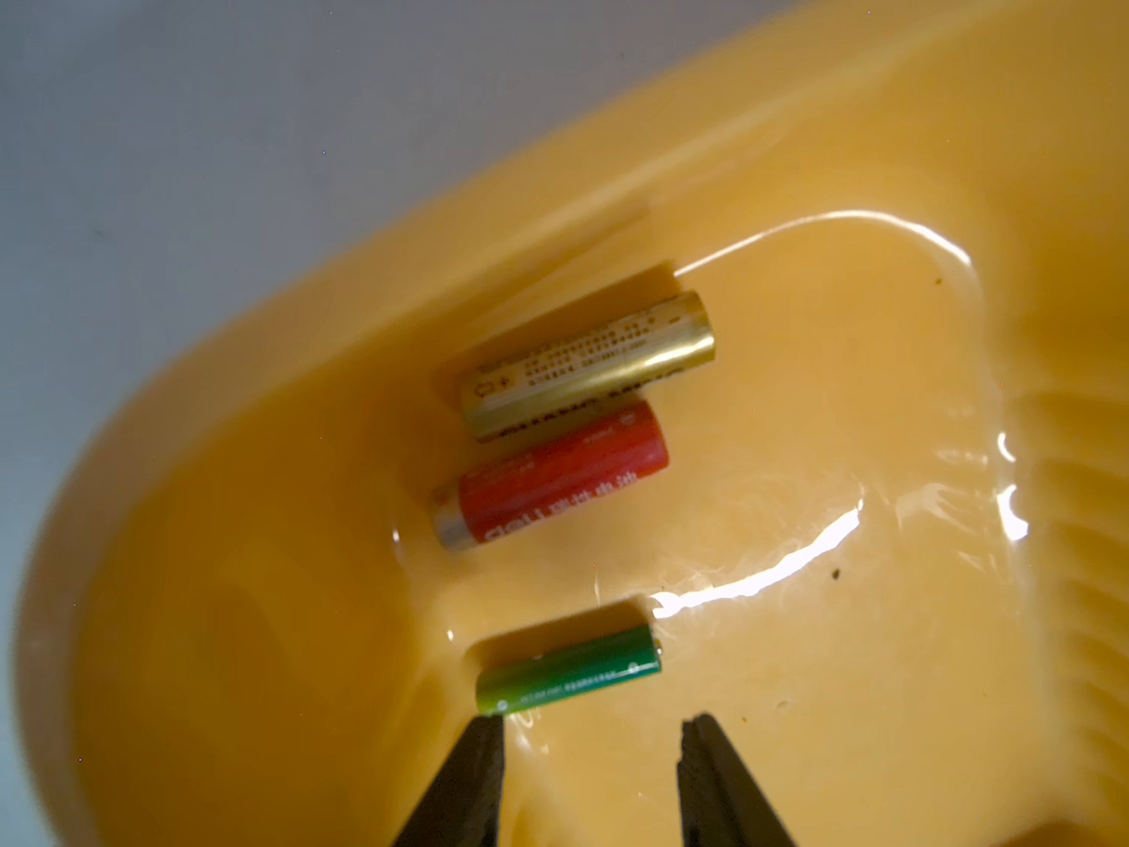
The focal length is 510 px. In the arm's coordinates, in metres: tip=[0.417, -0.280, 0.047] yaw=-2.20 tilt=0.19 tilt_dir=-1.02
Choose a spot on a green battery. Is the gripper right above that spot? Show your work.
Green battery: at (590, 666)
Going straight down, the gripper lands at: (588, 635)
Error right in the picture ≈ 0.000 m
Error up in the picture ≈ -0.006 m
Picture right, in the arm's axes = (cos(yaw), sin(yaw)) = (cos(-2.20), sin(-2.20)) = (-0.589, -0.808)
Picture up, in the arm's axes = (-sin(yaw), cos(yaw)) = (0.808, -0.589)
Move = error right * picture right + error up * picture up = 0.000 * (-0.589, -0.808) + (-0.006) * (0.808, -0.589) = (-0.005, 0.004) m
New position = tip + move = (0.417, -0.280) + (-0.005, 0.004) = (0.412, -0.276) m
Length of the move = sqrt((-0.005)^2 + 0.004^2) = 0.006 m
Lined up (within 0.02 m)? 0.006 < 0.02, so yes
